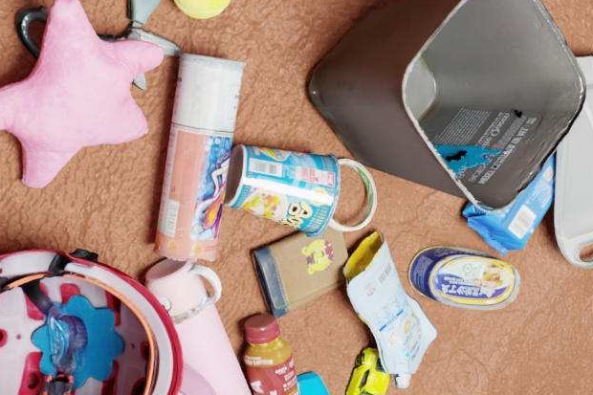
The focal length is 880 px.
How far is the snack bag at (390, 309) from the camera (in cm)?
108.1
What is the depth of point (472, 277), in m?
1.107
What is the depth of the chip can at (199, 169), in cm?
93.2
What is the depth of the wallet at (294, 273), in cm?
103.6
